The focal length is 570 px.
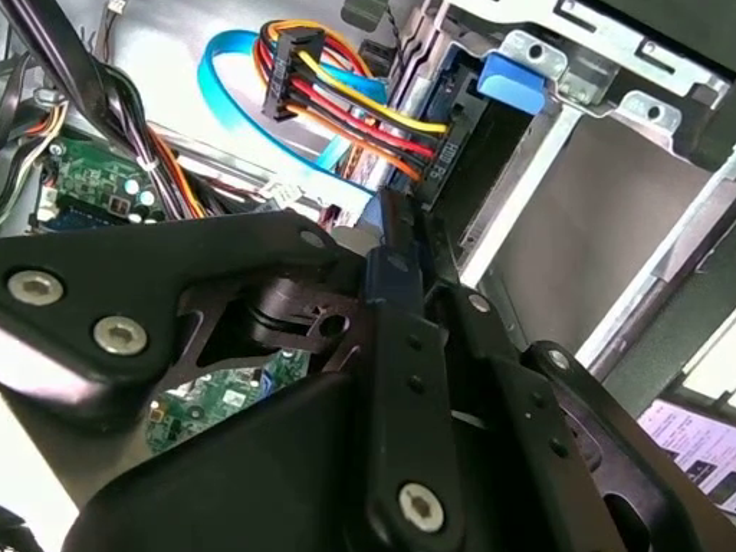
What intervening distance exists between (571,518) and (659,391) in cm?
11.7

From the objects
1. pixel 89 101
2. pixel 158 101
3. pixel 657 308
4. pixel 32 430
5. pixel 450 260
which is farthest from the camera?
pixel 158 101

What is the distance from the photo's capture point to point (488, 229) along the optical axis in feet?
0.56

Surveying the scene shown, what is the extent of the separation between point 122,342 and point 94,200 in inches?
10.82

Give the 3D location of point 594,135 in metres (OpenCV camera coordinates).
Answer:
(0.104, -0.065, 0.261)

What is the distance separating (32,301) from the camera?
6.9 cm

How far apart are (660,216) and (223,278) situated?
15.6 centimetres

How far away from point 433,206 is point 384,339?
0.08 m

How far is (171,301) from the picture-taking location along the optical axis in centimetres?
8.0

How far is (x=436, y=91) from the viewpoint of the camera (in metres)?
0.16

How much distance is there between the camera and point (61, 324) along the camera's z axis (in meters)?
0.07

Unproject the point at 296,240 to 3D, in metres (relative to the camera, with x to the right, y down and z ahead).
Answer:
(-0.014, -0.007, 0.109)

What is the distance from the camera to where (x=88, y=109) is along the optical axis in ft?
0.68

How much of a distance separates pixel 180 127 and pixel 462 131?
209 mm

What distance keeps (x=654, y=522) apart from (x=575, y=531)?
0.03m

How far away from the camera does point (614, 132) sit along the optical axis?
243mm

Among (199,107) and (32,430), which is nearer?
(32,430)

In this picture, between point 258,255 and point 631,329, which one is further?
point 631,329

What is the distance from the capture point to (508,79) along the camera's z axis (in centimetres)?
13.8

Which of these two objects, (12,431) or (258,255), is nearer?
(12,431)

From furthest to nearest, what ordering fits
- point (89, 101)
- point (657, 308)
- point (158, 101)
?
point (158, 101), point (89, 101), point (657, 308)

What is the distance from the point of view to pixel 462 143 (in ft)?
0.49

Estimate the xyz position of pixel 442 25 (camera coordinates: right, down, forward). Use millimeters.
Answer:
(22, -75, 169)
